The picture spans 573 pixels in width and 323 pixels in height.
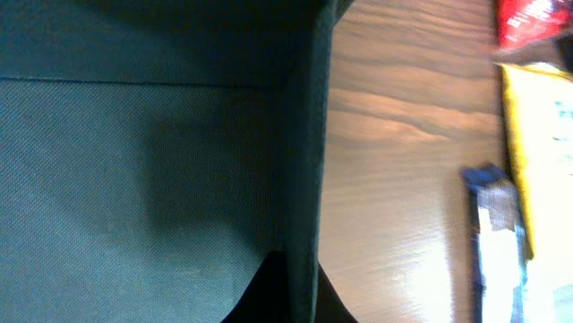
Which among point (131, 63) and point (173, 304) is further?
point (173, 304)

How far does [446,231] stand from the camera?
22.2 cm

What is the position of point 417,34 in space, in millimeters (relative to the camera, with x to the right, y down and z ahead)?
(91, -89, 203)

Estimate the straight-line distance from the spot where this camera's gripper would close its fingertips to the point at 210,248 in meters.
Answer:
0.062

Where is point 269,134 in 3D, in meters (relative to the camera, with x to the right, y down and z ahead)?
(-0.010, -0.014, 0.145)

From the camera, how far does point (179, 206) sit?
0.455ft

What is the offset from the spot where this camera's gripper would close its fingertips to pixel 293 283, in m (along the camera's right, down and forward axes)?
(0.002, -0.003, -0.022)

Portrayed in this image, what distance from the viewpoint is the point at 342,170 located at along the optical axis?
0.185 m

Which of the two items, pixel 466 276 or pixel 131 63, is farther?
pixel 466 276

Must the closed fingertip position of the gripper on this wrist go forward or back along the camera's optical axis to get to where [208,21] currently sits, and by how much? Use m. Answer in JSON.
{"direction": "back", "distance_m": 0.018}

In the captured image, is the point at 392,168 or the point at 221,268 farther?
the point at 392,168

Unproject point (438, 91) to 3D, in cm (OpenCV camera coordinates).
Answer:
(11.0, -5.1, 21.2)

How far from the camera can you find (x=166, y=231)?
0.452 feet

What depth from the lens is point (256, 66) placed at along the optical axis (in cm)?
11.2

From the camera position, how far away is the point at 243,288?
149mm

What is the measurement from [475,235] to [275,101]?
18.6cm

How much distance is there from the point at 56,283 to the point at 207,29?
5.01 inches

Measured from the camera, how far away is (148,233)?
0.136 m

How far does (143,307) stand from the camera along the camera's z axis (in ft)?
0.448

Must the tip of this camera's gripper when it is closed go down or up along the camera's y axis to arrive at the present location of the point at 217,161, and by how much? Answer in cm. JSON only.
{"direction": "up", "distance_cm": 3.4}

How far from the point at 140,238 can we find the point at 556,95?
30.5 cm

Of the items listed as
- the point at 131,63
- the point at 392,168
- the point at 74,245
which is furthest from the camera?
the point at 392,168

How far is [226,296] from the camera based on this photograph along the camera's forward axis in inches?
5.80

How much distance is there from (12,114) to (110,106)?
0.116ft

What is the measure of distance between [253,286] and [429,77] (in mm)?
200

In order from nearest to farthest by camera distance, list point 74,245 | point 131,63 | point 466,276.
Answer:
point 131,63, point 74,245, point 466,276

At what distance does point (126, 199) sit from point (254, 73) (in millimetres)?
82
